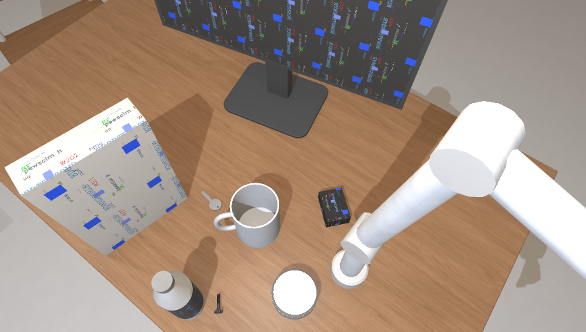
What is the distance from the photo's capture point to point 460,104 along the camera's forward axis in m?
2.000

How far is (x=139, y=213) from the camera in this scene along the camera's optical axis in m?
0.736

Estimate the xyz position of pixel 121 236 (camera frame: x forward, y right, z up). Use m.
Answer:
(0.748, -0.330, -0.135)

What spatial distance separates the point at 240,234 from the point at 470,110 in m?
0.520

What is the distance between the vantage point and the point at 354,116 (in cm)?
93.3

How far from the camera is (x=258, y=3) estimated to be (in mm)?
723

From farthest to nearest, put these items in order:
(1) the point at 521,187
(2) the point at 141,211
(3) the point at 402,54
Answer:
(2) the point at 141,211 → (3) the point at 402,54 → (1) the point at 521,187

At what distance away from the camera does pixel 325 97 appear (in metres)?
0.949

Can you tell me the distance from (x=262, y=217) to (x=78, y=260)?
1.156 m

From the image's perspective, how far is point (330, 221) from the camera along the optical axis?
77.0 cm

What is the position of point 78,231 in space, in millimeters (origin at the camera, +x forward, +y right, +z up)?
(649, -358, -109)

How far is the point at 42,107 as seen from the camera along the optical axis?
3.057 ft

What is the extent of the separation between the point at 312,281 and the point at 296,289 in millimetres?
32

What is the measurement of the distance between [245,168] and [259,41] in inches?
10.63

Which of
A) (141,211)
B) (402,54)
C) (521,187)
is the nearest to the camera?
(521,187)

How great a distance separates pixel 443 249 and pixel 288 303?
1.085 ft

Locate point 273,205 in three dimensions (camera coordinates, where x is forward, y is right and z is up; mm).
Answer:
(763, -37, -78)

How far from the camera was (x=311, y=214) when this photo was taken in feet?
2.652

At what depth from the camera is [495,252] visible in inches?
30.50

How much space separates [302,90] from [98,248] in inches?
22.21

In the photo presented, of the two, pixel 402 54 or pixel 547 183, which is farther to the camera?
pixel 402 54

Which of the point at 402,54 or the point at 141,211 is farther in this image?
the point at 141,211

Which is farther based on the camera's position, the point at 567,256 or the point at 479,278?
the point at 479,278
